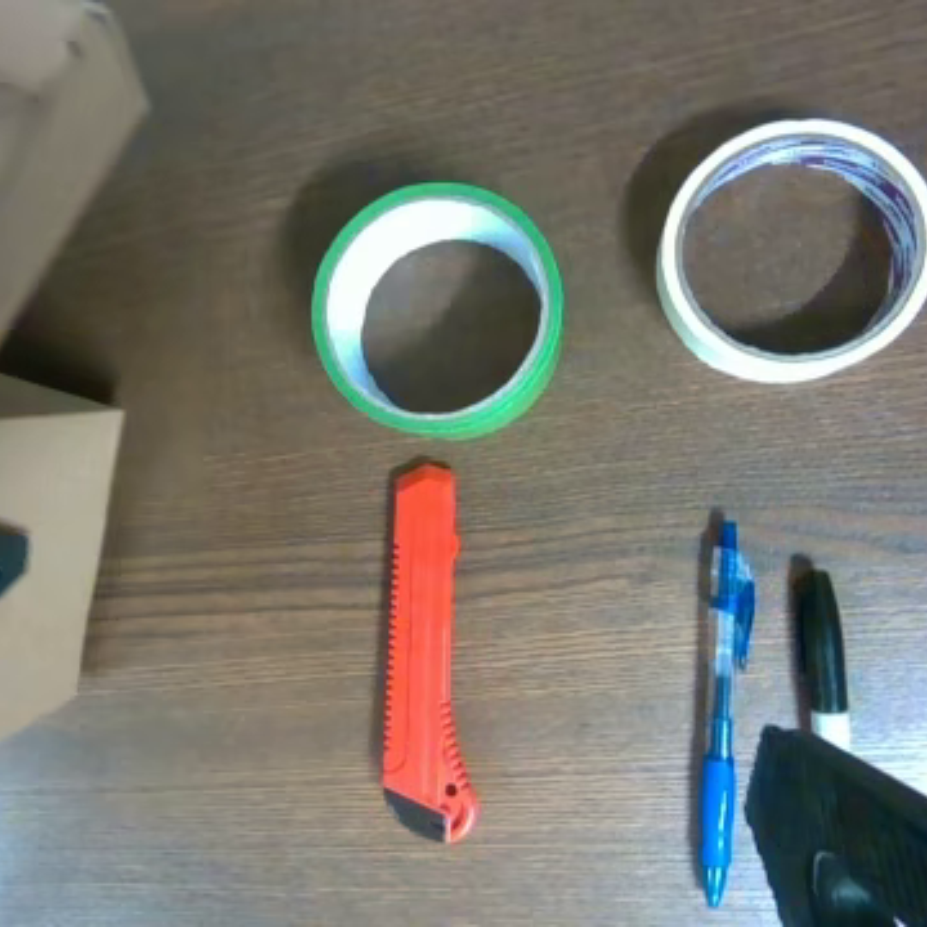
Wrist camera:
1. If the orange cutter were shoved straight toward the white tape roll near (x=817, y=142), which way would it slide in the camera's view, left or right?
right
2. Which direction should the green tape roll near (x=428, y=215) be nudged, left or right, to bring it sideways toward the white tape roll near (x=817, y=142) in the picture?
right
